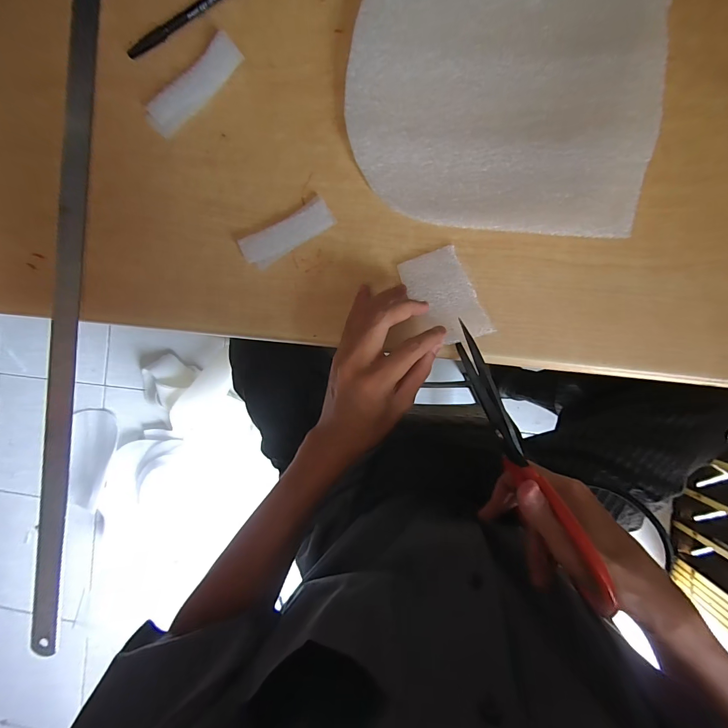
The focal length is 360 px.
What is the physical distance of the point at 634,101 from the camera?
0.29 metres

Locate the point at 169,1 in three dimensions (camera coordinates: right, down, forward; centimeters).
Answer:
(-18.5, -34.4, 33.3)

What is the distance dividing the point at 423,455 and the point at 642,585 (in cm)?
23.9

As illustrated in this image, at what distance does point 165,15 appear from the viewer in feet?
1.10

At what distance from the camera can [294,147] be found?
331 millimetres

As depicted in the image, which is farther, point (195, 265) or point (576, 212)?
point (195, 265)

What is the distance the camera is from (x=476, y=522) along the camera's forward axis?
34.1 cm

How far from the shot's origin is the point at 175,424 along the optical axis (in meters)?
1.06

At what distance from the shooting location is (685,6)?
0.978 feet

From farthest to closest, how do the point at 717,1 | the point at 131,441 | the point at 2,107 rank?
the point at 131,441 > the point at 2,107 > the point at 717,1

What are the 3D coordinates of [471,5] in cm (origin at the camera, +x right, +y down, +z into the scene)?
(9.2, -30.5, 30.1)

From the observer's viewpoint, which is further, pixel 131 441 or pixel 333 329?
pixel 131 441

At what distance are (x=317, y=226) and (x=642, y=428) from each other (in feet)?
1.56

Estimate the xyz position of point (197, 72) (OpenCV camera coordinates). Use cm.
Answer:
(-15.6, -27.3, 32.9)

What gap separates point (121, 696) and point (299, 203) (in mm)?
391

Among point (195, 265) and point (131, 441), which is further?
point (131, 441)

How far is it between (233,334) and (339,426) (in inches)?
5.63

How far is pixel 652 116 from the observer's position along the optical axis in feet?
0.93

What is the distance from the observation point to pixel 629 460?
17.85 inches

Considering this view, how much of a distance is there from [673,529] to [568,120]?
122.7cm

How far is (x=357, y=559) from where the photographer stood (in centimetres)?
34.2

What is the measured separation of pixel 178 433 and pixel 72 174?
86.8cm

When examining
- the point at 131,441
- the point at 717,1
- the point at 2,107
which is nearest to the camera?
the point at 717,1
